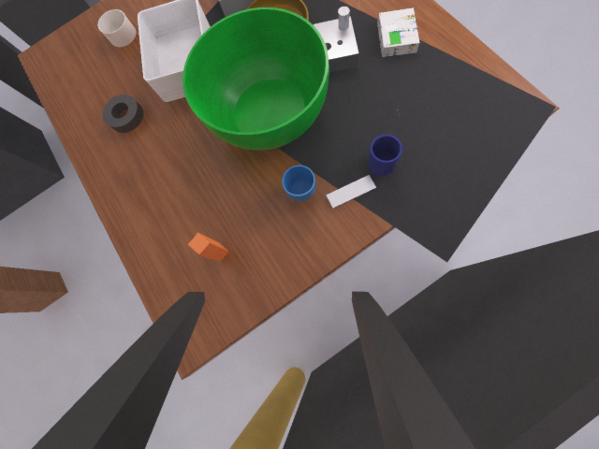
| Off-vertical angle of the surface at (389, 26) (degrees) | 90 |
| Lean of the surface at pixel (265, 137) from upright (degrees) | 2 |
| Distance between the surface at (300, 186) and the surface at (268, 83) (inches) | 8.0 |
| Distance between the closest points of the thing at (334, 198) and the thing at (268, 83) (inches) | 3.8 |
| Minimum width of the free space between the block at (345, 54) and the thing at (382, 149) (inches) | 6.4 |
